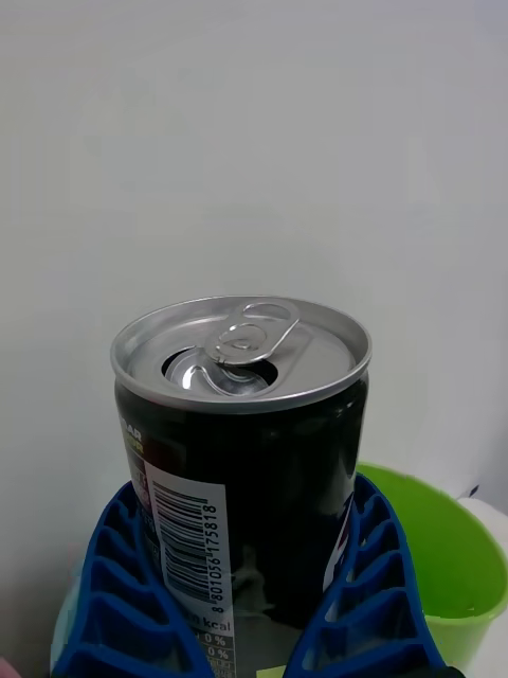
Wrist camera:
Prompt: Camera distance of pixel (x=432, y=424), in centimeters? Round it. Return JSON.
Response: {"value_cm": 57}

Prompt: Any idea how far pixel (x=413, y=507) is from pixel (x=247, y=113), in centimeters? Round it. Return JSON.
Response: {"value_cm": 37}

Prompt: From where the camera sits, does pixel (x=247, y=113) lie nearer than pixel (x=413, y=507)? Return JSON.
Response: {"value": true}

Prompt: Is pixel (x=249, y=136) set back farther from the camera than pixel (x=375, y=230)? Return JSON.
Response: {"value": false}

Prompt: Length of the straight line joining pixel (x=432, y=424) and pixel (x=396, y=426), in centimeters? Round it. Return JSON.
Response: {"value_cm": 10}

